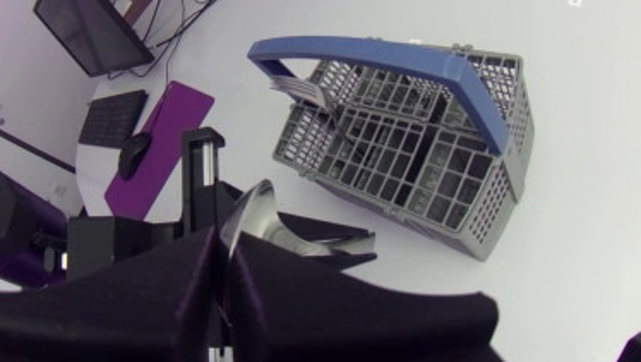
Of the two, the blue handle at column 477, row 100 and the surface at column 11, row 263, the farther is the blue handle at column 477, row 100.
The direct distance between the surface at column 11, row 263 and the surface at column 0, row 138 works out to 284 cm.
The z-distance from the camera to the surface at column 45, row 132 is 228 cm.
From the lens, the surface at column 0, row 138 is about 207 cm away.
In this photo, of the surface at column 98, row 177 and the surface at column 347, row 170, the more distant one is the surface at column 98, row 177.
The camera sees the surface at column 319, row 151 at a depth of 38 cm.
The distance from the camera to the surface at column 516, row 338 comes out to 30 cm.
